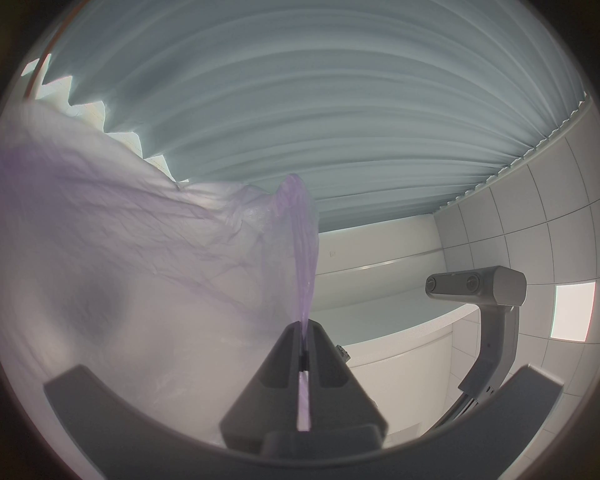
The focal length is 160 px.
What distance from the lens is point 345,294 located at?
211.8 cm

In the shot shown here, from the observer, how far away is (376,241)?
217.5 cm

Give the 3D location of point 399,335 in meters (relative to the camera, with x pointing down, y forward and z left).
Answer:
(0.675, 0.939, -0.710)

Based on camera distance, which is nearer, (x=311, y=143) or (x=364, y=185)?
(x=311, y=143)

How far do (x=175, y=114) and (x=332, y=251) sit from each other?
2.161 m

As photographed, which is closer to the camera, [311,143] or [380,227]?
[311,143]

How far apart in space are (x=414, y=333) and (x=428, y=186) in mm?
1279

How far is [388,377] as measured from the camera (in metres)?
1.534

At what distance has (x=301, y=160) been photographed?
792 mm

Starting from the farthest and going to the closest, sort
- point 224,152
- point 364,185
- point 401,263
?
point 401,263
point 364,185
point 224,152

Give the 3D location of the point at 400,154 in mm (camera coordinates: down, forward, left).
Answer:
(-502, 787, -587)

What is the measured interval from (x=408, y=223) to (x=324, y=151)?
2035 millimetres

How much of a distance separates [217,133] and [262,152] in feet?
0.721

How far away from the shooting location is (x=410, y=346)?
1586 millimetres

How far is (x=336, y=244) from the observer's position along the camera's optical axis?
7.437ft

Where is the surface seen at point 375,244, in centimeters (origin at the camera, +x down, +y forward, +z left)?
(5.5, 217.2, -106.8)

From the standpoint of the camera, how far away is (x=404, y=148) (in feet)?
2.426

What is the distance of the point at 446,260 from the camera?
1917mm

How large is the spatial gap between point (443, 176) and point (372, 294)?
1665mm

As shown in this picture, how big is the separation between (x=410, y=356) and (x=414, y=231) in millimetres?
1743

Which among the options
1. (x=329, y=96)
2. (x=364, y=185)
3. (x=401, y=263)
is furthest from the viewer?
(x=401, y=263)

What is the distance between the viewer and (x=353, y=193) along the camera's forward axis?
125.9 cm

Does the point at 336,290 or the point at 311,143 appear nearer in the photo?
the point at 311,143
